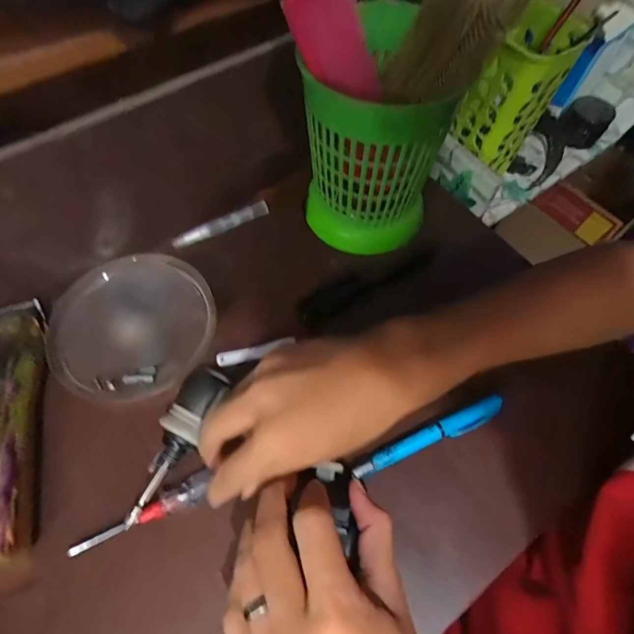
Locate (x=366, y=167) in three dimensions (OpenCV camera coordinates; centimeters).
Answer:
(3.6, -10.9, 27.8)

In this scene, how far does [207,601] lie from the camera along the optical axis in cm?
24.9

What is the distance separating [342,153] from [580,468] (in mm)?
282

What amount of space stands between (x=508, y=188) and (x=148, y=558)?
0.493 m

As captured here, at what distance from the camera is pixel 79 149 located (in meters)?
0.261

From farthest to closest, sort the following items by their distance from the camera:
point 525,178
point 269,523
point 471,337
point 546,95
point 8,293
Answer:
point 525,178 > point 546,95 > point 8,293 > point 471,337 > point 269,523

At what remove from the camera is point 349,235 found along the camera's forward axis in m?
0.362

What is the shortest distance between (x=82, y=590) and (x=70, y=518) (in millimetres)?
46

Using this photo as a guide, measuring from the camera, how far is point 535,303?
0.246m

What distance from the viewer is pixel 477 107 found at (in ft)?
1.172

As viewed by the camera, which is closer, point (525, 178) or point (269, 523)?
point (269, 523)

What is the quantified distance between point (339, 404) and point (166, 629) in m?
0.191

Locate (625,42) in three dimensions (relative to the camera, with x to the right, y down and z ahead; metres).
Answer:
(0.360, -0.321, 0.445)

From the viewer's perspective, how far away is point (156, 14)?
217 mm

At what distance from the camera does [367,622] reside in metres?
0.168

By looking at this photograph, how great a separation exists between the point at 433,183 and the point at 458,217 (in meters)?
0.047

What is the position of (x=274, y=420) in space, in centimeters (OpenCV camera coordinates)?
(-2.2, 5.4, 20.1)

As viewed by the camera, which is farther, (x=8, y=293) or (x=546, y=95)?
(x=546, y=95)

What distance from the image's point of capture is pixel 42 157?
0.823ft

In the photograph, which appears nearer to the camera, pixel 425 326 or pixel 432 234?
pixel 425 326

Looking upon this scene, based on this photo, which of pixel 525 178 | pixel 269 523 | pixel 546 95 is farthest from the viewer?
pixel 525 178

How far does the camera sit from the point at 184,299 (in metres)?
0.336

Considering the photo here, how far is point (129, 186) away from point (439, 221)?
279mm
